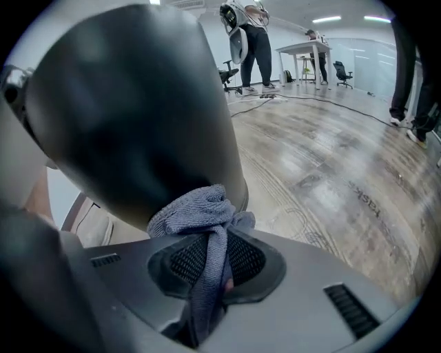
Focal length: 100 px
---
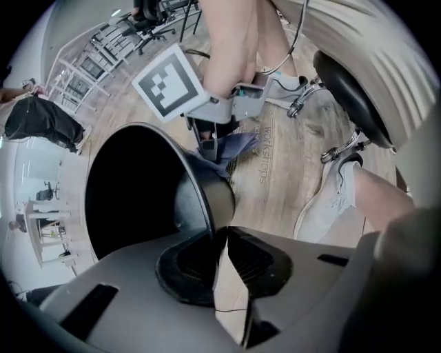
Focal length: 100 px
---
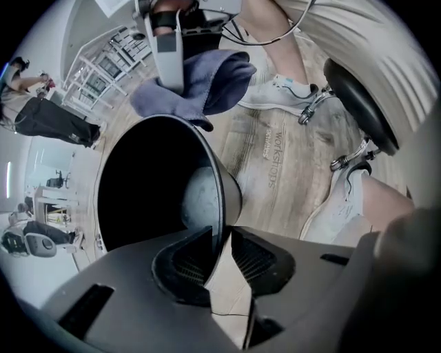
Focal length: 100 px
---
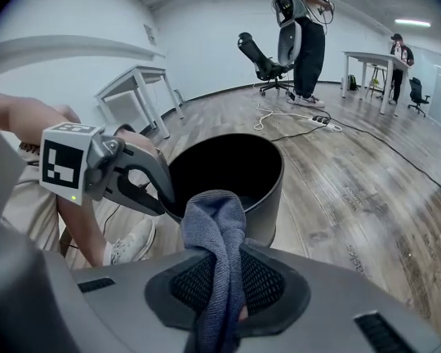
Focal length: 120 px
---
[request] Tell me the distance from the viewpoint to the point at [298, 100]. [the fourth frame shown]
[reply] Around 1204mm.
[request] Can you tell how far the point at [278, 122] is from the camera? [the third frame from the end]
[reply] Around 310mm.
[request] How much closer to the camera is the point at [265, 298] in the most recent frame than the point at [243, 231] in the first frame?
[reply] 35mm.
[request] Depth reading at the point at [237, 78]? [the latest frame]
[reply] Around 2818mm.
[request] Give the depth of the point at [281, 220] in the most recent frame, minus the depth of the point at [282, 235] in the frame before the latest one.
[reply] 93mm.
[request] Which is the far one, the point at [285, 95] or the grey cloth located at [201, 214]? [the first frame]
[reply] The point at [285, 95].
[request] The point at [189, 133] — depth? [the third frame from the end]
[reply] Around 356mm.
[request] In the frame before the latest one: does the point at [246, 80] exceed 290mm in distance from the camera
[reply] No.
